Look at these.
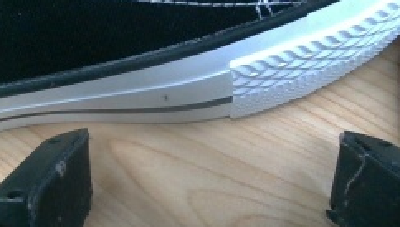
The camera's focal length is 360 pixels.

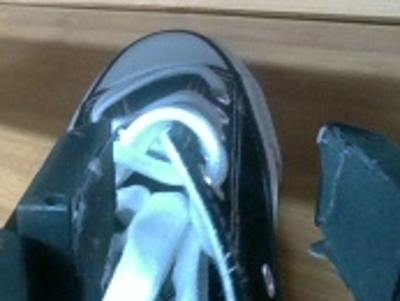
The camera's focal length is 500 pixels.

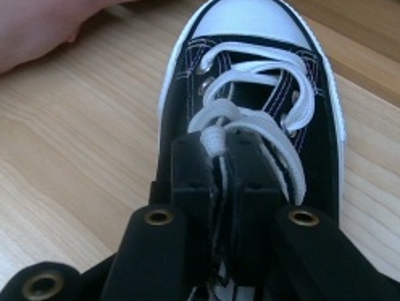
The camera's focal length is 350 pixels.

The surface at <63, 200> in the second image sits 7.2 centimetres from the camera.
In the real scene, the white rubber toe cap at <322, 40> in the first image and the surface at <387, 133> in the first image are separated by 4.5 centimetres, point to point.
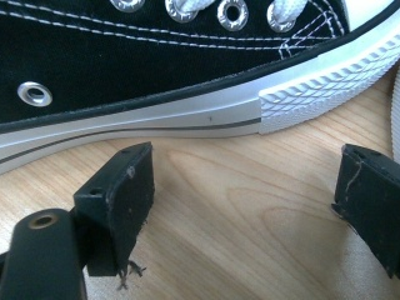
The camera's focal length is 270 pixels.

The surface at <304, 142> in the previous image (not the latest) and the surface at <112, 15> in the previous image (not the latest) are 17.0 centimetres apart.
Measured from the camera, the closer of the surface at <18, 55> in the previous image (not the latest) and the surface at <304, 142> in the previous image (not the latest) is the surface at <304, 142> in the previous image (not the latest).
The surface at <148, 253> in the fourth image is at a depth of 9.7 centimetres.
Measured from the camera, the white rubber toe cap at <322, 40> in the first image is 9.6 centimetres away.
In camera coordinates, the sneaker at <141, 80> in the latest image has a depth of 8.5 centimetres.
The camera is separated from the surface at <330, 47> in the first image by 9.8 centimetres.
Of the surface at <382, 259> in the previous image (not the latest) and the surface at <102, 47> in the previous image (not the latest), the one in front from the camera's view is the surface at <382, 259> in the previous image (not the latest).
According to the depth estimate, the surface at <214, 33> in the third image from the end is 29.6 centimetres from the camera.
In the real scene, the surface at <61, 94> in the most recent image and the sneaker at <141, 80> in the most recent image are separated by 2.4 centimetres, point to point.
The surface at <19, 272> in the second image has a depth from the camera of 6.3 centimetres.
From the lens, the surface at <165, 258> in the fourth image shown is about 9.6 centimetres away.
